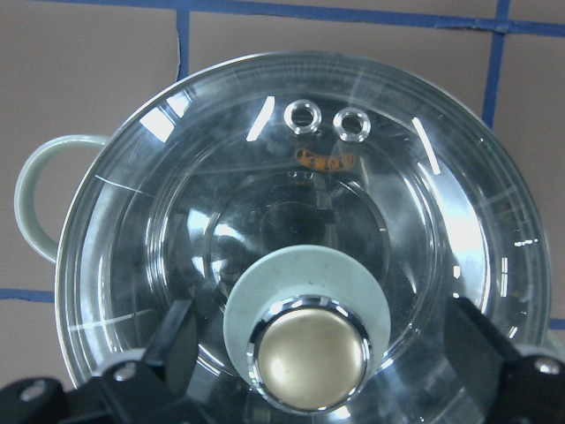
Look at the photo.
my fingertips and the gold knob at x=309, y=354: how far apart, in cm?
2.2 cm
